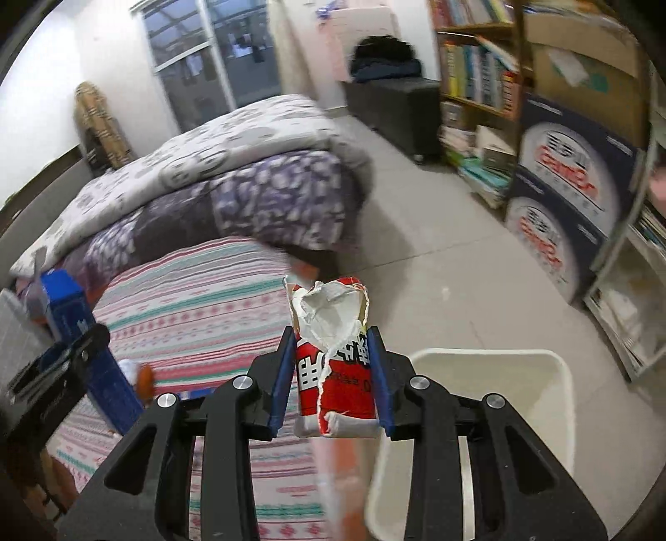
Looking at this photo, what's the depth of the point at column 460, row 180?
A: 47 centimeters
B: 98 centimeters
C: 206 centimeters
D: 22 centimeters
B
Estimate the camera's range to the point at column 378, row 163.
A: 215 centimeters
B: 122 centimeters
C: 70 centimeters
D: 377 centimeters
B
Given 30 centimeters, is the point at column 366, row 169 nearer the camera than that?
A: Yes
B: No
B
The point at column 182, row 346 is how far from the camera?
A: 8 centimeters
B: 33 centimeters
C: 16 centimeters
D: 4 centimeters
B
the point at column 263, row 319 or the point at column 203, row 211 nearer to camera
A: the point at column 263, row 319
B: the point at column 203, row 211
A
How far off is the point at column 366, row 169 from the point at column 135, row 151?
A: 279 centimeters
B: 113 centimeters
C: 72 centimeters
D: 178 centimeters
A
